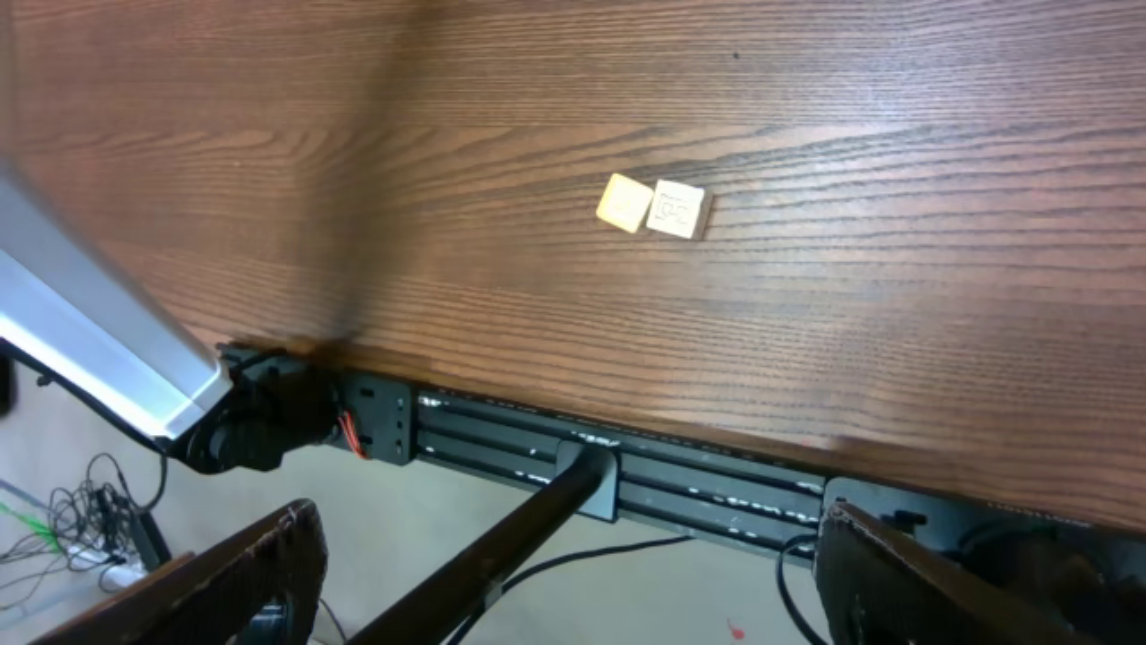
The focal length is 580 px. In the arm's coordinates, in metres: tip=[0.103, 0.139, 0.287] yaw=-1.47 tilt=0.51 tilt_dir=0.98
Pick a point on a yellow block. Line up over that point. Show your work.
Yellow block: at (627, 197)
Going straight down, the gripper lands at: (756, 326)
Error right in the picture: about -0.078 m
Error up in the picture: about 0.080 m
Picture right, in the arm's axes = (cos(yaw), sin(yaw)) = (cos(-1.47), sin(-1.47)) = (0.101, -0.995)
Picture up, in the arm's axes = (-sin(yaw), cos(yaw)) = (0.995, 0.101)
Move = error right * picture right + error up * picture up = -0.078 * (0.101, -0.995) + 0.080 * (0.995, 0.101) = (0.072, 0.086) m
New position = tip + move = (0.103, 0.139) + (0.072, 0.086) = (0.175, 0.225) m
Distance to move = sqrt(0.072^2 + 0.086^2) = 0.112 m
Lined up before the move (within 0.02 m)? 0.112 >= 0.02, so no
